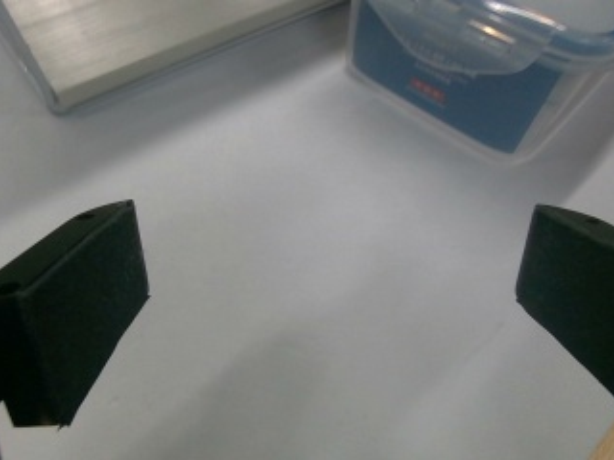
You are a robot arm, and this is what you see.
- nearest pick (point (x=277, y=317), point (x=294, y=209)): point (x=277, y=317)
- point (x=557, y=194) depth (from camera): 19 cm
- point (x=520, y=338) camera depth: 15 cm
